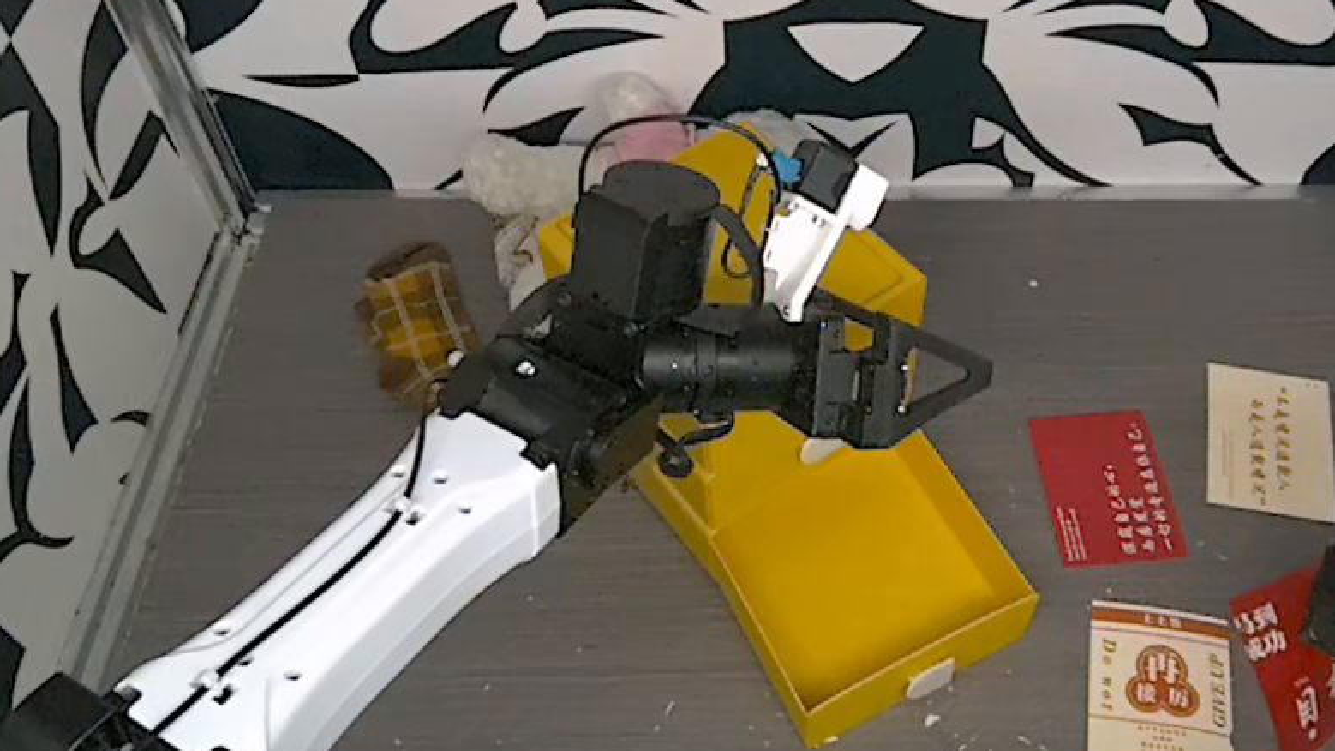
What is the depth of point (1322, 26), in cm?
113.7
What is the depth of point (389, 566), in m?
0.499
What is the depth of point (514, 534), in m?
0.545
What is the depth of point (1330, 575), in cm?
81.2
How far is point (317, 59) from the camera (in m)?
1.144
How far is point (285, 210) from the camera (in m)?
1.245
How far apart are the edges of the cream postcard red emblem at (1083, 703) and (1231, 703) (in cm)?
10.3
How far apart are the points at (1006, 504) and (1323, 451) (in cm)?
26.0
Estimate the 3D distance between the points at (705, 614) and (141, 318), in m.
0.571
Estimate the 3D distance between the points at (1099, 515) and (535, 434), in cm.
58.6
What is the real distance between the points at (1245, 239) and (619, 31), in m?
0.623
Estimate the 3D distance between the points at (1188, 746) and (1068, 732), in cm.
8.2
